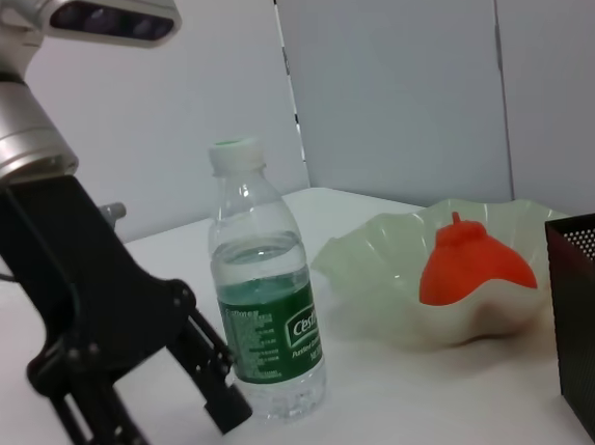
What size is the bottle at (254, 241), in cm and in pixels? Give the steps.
Physical span: about 17.8 cm
Endpoints: (235, 141), (288, 419)
Apparent span = sqrt((288 - 235)^2 + (419 - 141)^2) = 283 px
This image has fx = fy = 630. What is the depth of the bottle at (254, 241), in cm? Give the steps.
Distance from the camera = focal length * physical span / apparent span = 630 * 17.8 / 283 = 39.6 cm
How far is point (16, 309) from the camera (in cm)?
68.8
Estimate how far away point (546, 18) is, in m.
0.602
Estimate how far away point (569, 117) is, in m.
0.615
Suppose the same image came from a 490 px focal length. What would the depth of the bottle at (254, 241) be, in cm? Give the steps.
Distance from the camera = focal length * physical span / apparent span = 490 * 17.8 / 283 = 30.8 cm
